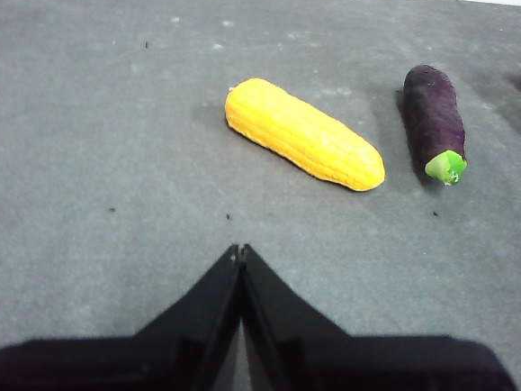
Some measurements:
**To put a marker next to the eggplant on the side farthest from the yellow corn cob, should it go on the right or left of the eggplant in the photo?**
right

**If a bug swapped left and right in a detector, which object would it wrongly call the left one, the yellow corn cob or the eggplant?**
the eggplant

